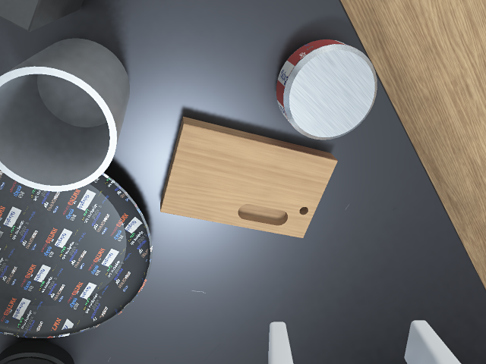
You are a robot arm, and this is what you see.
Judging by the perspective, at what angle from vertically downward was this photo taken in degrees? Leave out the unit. 29
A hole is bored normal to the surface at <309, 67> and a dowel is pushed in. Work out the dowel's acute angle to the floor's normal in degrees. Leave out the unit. 1
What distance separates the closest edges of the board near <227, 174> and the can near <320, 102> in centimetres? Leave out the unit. 1.9
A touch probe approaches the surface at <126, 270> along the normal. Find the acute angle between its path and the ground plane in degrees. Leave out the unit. 64
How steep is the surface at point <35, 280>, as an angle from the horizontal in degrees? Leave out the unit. 0
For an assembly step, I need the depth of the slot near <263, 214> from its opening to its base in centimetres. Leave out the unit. 0.9
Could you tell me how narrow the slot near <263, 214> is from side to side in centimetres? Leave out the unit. 1.9
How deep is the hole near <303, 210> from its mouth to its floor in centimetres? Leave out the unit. 0.9
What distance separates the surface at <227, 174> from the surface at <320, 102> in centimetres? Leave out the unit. 10.8
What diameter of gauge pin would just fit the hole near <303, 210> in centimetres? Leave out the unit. 1.0
